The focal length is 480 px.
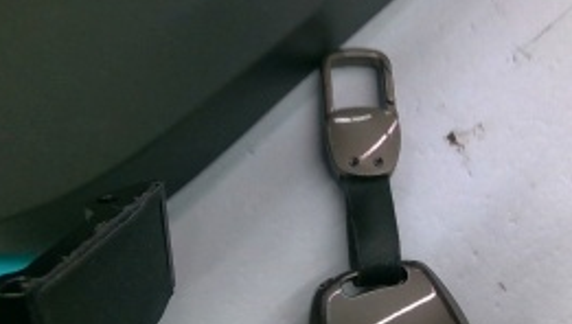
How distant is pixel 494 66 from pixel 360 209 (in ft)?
0.224

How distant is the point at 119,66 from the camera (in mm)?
148

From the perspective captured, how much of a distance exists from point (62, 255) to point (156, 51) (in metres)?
0.094

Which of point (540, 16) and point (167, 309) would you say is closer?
point (167, 309)

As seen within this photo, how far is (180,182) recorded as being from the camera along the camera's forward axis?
0.131 m

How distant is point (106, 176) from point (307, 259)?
0.177 ft

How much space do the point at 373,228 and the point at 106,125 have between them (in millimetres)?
80

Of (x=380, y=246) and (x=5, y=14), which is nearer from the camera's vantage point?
(x=380, y=246)

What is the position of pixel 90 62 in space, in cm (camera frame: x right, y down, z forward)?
(-5.7, -2.9, 14.8)

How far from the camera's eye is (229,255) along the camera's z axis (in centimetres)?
12.7

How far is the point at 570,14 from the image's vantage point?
0.153 m

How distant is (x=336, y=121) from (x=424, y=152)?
0.092 ft

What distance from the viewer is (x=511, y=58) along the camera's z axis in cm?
14.7

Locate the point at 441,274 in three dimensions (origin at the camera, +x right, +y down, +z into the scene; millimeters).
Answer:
(42, 30, 123)

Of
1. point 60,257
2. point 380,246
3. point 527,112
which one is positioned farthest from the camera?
point 527,112

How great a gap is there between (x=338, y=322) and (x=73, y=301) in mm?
57

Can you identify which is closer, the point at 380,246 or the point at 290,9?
the point at 380,246

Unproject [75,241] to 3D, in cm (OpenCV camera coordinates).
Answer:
(-3.0, 1.2, 7.3)

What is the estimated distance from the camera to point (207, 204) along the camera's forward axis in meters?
0.132

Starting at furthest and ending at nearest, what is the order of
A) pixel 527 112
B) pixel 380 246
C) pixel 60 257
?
pixel 527 112 → pixel 380 246 → pixel 60 257

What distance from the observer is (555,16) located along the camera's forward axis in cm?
15.3

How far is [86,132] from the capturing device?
140mm

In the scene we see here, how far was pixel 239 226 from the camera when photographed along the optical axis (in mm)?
130
